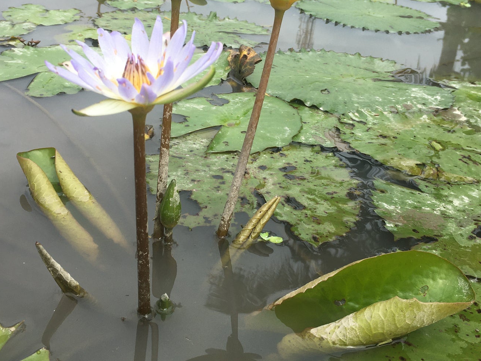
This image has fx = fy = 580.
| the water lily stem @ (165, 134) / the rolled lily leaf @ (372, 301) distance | 21.5 cm |
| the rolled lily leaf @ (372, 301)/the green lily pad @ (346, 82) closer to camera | the rolled lily leaf |
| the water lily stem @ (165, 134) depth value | 49.8 cm |
